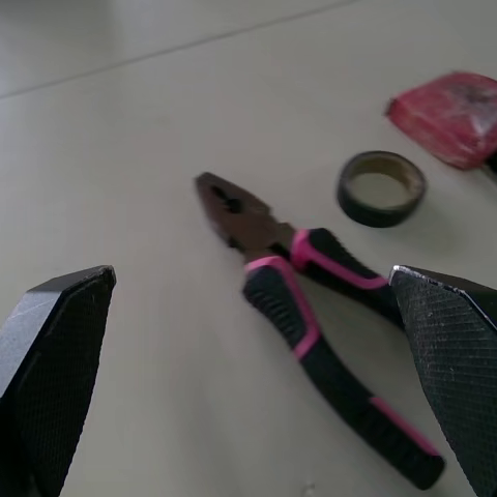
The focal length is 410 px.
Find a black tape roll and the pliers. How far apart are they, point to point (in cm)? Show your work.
Black tape roll: at (379, 163), depth ~ 20.9 cm
Pliers: at (273, 247), depth ~ 17.9 cm
Difference in the image plane ~ 7.3 cm
Depth difference = 20.9 - 17.9 = 3.0 cm
Total distance = sqrt(difference in the image plane**2 + depth difference**2) = sqrt(7.3**2 + 3.0**2) = 7.9 cm
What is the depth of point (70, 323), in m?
0.074
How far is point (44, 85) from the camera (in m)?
0.268
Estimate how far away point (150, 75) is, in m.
0.266
